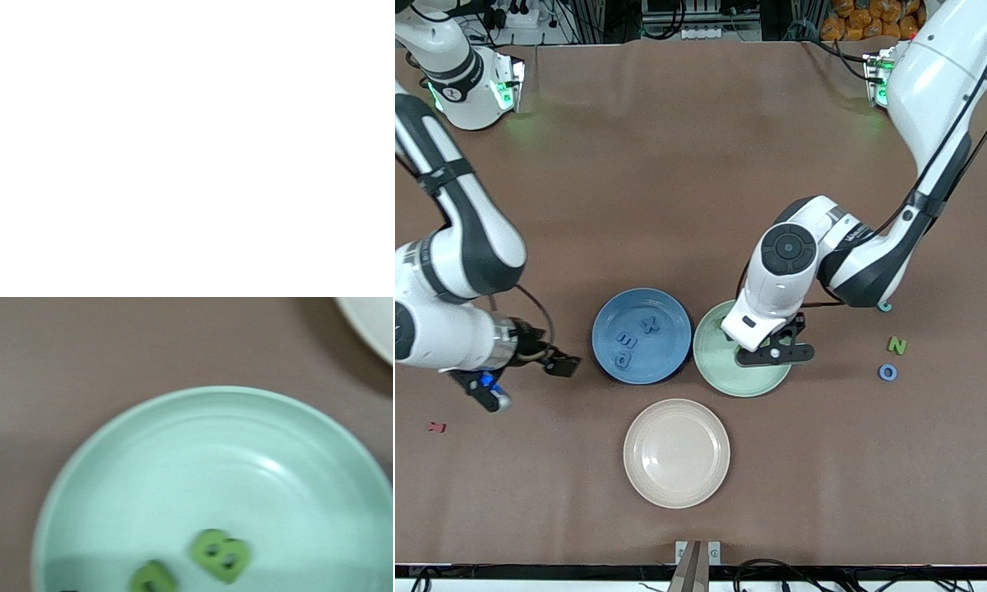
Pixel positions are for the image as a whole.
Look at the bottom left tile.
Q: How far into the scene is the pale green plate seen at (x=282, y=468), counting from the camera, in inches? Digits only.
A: 9.0
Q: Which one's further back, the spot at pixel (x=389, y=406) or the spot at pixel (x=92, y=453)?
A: spot at pixel (x=389, y=406)
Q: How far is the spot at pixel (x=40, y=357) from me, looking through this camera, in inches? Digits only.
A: 9.0
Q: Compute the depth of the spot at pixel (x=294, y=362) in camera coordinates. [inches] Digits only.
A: 9.2
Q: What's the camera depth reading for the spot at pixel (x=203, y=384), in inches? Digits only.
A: 9.1
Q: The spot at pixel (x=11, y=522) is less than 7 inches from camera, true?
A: No.
